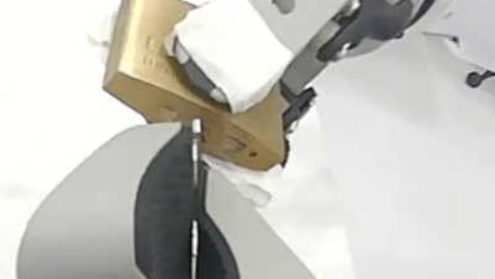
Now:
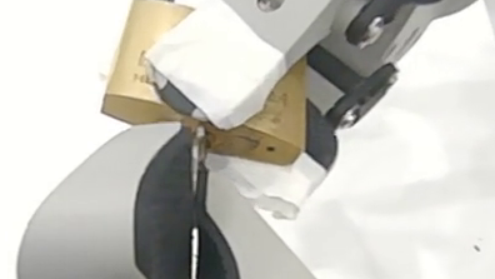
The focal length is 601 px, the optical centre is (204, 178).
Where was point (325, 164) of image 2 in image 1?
[281, 163]
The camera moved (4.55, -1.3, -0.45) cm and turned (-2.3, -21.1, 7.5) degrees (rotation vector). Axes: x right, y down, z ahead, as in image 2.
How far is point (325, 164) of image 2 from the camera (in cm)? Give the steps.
Same point in image 1: (281, 163)
Lens distortion: small
With the camera's turn undone = (281, 163) rotated by (2.3, 21.1, -7.5) degrees = (524, 108)
Disparity in x = 524 - 325 = 199 px
Pixels from centre = 524 - 204 = 320 px
Depth = (focal length * move right - pixels from centre * move ahead) / disparity = (601 * 4.55 - 320 * (-0.45)) / 199 = (2734.55 - (-144)) / 199 = 2878.55 / 199 = 14.5 cm
